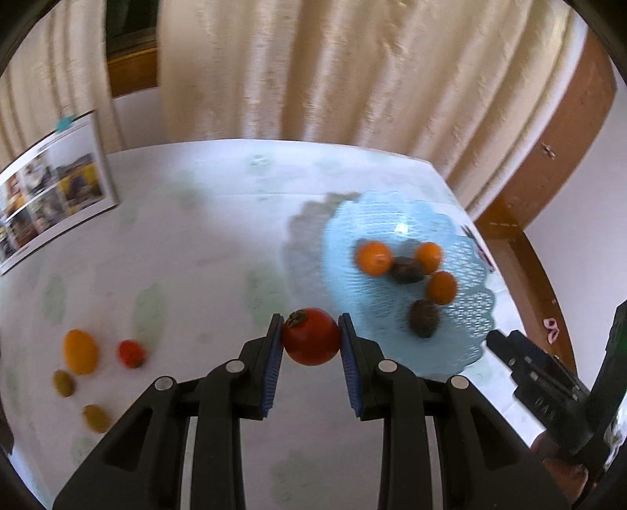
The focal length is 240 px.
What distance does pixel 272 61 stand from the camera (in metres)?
0.431

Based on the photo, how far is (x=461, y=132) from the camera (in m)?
0.593

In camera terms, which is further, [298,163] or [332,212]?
[298,163]

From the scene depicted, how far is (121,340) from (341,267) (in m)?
0.238

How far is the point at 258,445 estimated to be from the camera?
6.11 inches

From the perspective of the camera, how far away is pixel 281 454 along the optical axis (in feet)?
0.507

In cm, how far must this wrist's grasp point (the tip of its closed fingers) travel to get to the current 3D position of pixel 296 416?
11.2

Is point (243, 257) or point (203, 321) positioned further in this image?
point (243, 257)

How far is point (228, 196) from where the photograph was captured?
0.296 metres

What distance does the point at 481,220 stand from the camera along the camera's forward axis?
134.1 centimetres

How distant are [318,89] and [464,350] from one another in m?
0.532

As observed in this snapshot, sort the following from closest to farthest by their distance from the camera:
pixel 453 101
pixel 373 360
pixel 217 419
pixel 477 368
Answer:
pixel 217 419
pixel 373 360
pixel 477 368
pixel 453 101

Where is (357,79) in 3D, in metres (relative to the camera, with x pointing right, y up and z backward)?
(0.117, 0.449, -0.477)

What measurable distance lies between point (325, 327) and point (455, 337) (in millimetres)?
199

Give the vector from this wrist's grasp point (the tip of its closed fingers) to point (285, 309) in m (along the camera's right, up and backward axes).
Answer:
(-0.025, -0.015, -0.101)

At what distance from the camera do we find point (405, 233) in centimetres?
29.9

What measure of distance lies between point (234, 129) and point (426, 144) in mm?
575

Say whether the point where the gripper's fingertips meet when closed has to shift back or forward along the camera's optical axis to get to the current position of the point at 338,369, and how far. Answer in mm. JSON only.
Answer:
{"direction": "forward", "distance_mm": 77}

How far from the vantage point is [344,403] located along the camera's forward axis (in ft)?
0.625

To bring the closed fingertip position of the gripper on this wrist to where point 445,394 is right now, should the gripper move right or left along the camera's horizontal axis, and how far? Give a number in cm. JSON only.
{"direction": "right", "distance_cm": 4.4}

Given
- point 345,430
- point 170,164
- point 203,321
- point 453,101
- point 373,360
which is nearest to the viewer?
point 373,360

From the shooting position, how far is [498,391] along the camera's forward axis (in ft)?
0.695

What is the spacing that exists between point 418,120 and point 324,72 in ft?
1.216

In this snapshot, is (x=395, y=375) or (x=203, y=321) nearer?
(x=395, y=375)

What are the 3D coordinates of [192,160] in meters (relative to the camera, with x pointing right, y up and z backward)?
(-0.182, 0.150, -0.316)

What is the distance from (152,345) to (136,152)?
0.310 meters

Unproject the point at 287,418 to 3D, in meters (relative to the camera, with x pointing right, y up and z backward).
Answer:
(-0.021, -0.137, -0.175)
